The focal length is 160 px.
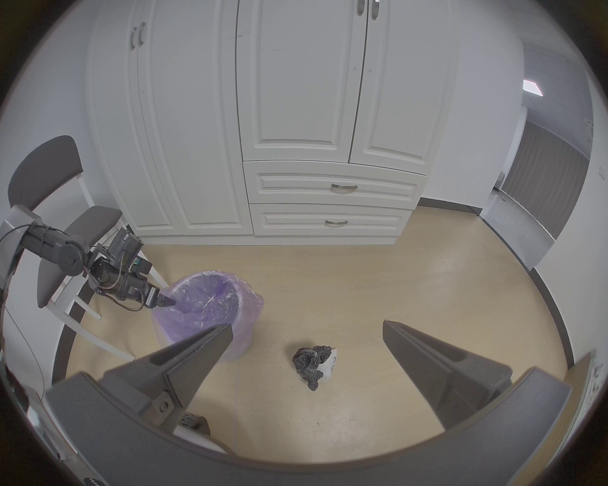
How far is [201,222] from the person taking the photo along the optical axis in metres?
0.729

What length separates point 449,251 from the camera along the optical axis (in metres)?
0.911

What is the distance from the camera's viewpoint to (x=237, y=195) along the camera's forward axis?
0.647 meters

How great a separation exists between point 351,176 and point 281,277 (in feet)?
1.718

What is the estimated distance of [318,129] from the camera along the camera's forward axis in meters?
0.496

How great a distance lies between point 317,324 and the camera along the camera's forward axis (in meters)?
0.574

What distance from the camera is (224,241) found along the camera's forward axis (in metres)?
0.832

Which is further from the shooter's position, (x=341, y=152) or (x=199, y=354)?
(x=341, y=152)

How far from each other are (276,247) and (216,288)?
45.3cm

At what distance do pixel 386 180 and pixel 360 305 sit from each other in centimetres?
53.7

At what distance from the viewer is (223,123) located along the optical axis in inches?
17.69

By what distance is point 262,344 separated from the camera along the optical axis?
1.674 ft

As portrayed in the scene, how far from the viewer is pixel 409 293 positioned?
678 millimetres

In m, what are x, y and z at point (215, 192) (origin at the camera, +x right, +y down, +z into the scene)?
(-0.377, -0.215, 0.630)

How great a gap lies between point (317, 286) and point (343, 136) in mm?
602

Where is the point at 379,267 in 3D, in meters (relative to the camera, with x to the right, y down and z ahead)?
(0.386, 0.122, 0.796)

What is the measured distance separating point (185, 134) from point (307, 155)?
0.468 metres

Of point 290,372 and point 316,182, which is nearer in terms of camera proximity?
point 290,372

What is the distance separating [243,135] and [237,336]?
0.614m

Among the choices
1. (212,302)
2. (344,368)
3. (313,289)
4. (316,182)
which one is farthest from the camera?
(313,289)

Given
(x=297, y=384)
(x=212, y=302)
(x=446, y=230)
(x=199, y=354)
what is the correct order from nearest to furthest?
(x=199, y=354), (x=212, y=302), (x=297, y=384), (x=446, y=230)

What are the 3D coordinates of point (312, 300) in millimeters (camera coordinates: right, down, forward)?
(33, 231, 651)
